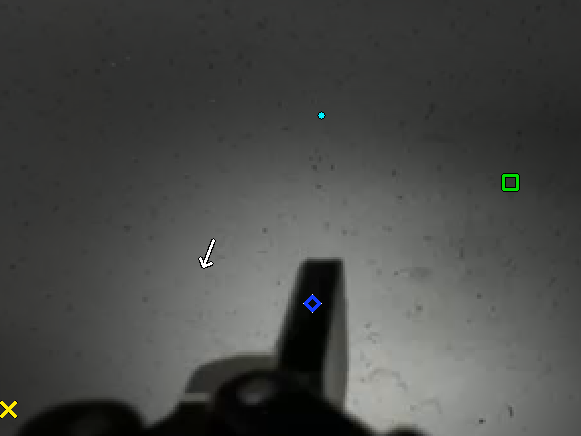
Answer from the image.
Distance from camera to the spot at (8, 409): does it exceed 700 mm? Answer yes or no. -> no
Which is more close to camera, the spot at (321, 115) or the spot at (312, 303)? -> the spot at (312, 303)
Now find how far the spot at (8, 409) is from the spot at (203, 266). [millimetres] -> about 125 mm
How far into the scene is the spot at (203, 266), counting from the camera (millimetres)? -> about 478 mm
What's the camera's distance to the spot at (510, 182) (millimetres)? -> about 462 mm
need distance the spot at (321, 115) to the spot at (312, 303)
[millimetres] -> about 312 mm
